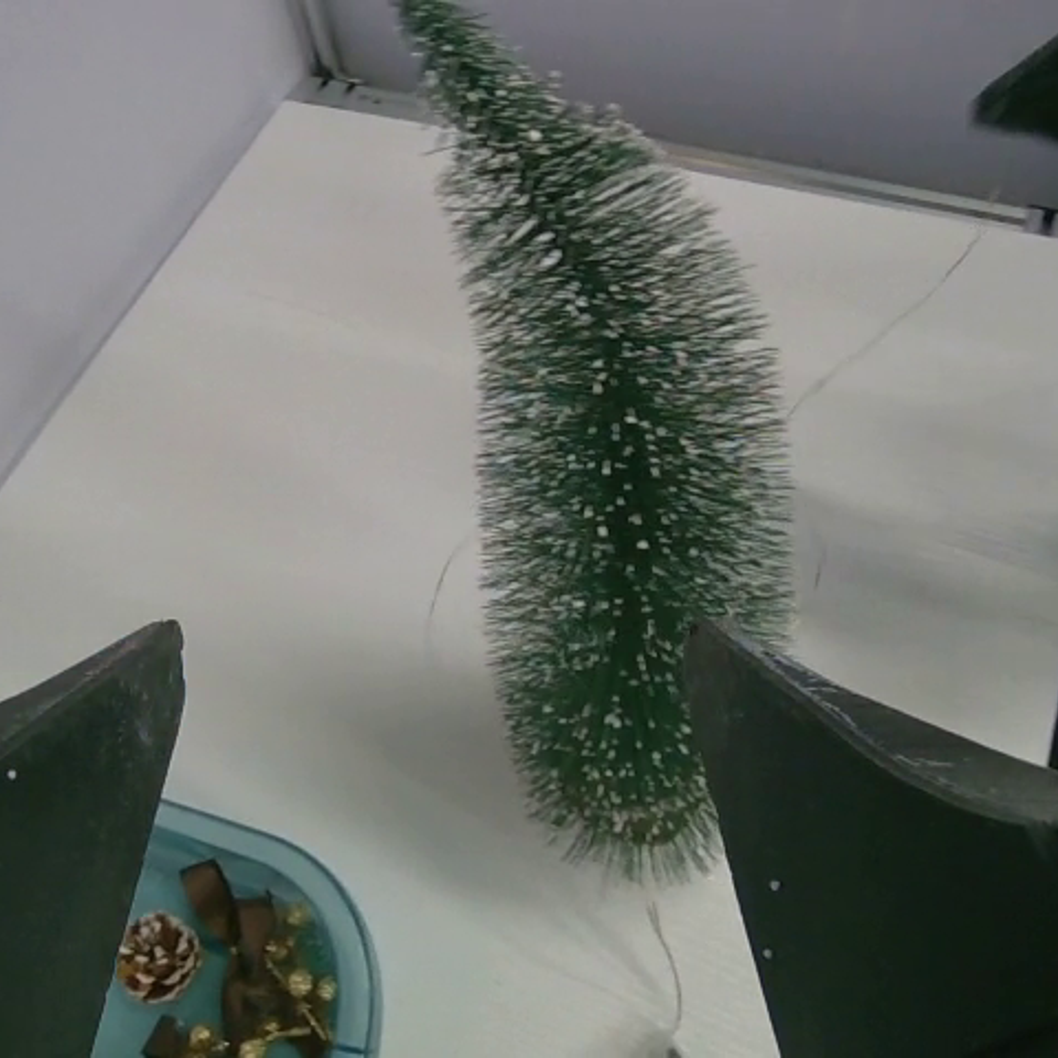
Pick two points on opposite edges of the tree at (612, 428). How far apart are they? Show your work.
Real size ≈ 9.6 cm
Opposite edges: (482, 447), (779, 404)
Size in pixels = √((779 - 482)² + (447 - 404)²) = 300 px
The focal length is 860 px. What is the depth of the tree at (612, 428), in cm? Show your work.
Distance from the camera = focal length × real size / size in pixels = 860 × 9.6 / 300 = 27.5 cm
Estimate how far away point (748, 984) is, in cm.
43.1
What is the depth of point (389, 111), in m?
0.802
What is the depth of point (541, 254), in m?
0.225
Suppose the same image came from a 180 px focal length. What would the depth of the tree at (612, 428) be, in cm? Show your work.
Distance from the camera = focal length × real size / size in pixels = 180 × 9.6 / 300 = 5.8 cm
